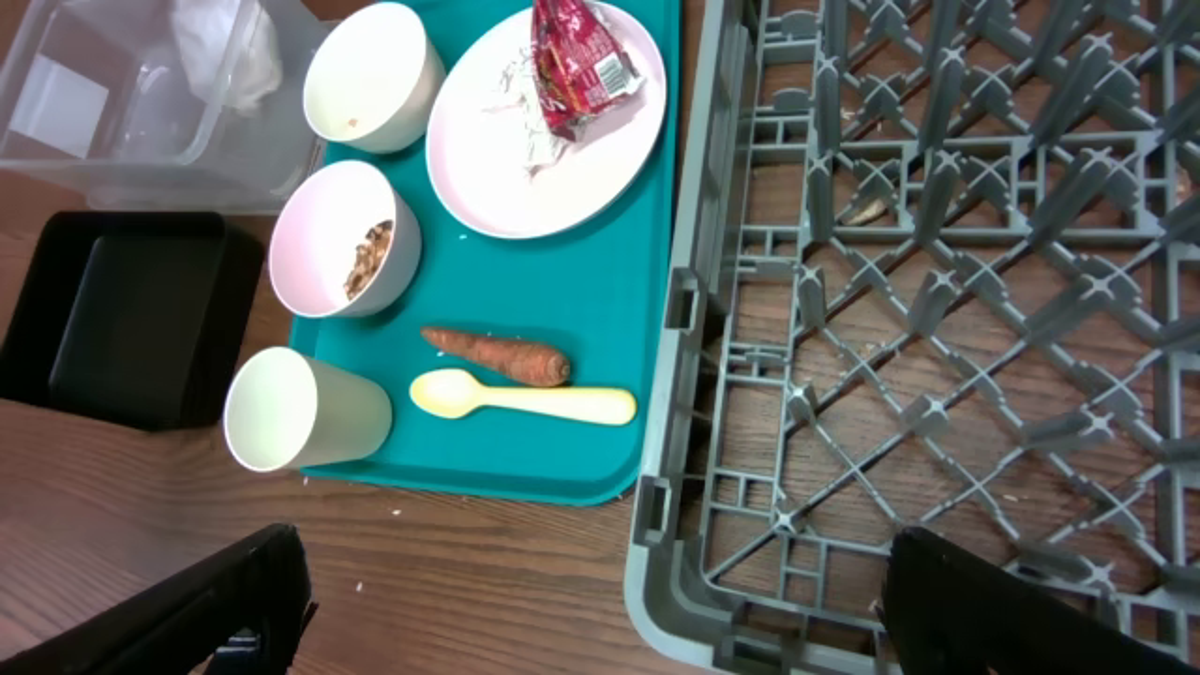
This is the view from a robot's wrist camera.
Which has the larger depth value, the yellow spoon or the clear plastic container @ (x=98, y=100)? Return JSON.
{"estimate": "clear plastic container"}
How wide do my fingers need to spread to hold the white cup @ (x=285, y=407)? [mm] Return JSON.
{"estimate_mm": 68}
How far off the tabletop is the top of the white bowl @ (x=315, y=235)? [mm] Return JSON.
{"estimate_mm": 46}
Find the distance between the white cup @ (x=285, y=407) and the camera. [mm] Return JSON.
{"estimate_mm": 377}
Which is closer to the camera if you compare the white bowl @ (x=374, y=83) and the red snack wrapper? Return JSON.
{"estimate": "red snack wrapper"}
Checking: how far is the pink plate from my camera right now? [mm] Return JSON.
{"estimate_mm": 458}
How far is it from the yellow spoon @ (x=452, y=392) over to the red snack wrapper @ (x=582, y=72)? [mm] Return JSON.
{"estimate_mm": 232}
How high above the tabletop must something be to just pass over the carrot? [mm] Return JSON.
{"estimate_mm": 27}
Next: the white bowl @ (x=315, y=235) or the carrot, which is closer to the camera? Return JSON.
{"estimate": "carrot"}
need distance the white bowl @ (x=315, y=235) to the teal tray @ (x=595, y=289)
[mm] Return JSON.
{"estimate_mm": 231}
